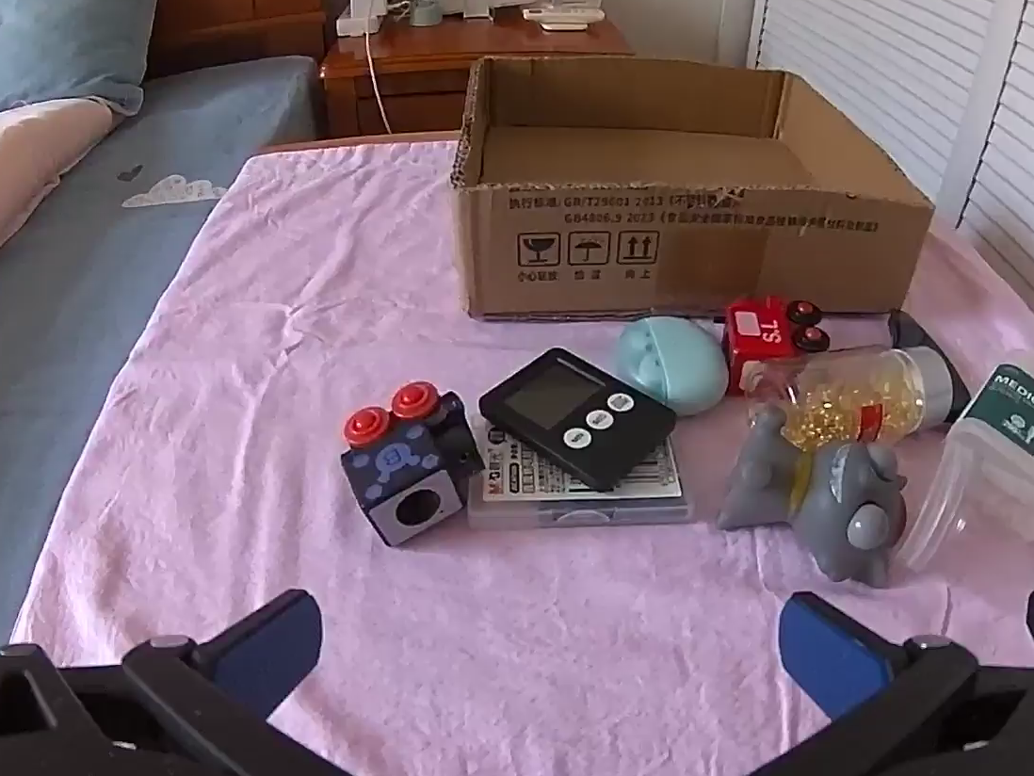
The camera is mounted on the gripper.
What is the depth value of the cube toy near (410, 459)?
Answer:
24.9 centimeters
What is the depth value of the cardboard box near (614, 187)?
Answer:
30.5 centimeters
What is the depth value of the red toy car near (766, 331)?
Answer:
31.5 centimeters
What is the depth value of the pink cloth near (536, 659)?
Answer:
22.9 centimeters
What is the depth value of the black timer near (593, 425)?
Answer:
27.8 centimeters
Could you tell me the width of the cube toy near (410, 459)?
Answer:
4.9 centimeters
